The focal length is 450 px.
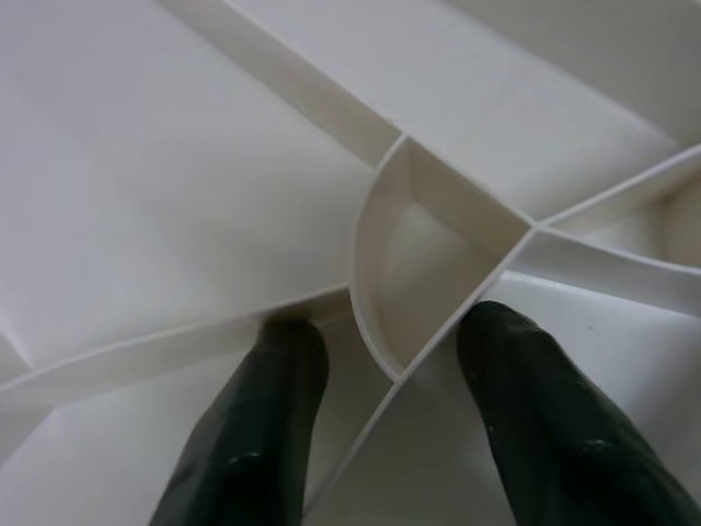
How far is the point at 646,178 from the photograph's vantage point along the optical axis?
0.345ft

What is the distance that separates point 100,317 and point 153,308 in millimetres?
16

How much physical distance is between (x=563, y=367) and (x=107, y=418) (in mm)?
111

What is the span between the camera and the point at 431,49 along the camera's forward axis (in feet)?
0.449

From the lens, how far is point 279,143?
137mm

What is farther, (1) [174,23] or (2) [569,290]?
(1) [174,23]

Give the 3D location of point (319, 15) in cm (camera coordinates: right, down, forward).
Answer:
(-1.1, -7.6, 13.7)

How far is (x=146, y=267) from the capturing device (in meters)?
0.128

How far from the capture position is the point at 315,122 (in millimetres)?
137

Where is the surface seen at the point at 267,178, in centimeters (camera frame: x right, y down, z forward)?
(-2.6, -2.5, 13.3)

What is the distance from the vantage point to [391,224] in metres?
0.117

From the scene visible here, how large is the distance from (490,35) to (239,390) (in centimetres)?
12.5

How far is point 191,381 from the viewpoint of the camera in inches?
4.43

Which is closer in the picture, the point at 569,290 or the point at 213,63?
the point at 569,290

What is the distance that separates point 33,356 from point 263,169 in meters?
0.082

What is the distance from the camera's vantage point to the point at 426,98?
0.432ft

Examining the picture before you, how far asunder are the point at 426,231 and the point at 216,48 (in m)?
0.097

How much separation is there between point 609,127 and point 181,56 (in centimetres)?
13.7

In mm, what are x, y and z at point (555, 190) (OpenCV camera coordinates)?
(52, -19, 116)

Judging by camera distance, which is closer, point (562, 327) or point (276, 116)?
point (562, 327)

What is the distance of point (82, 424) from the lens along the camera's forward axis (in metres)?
0.117
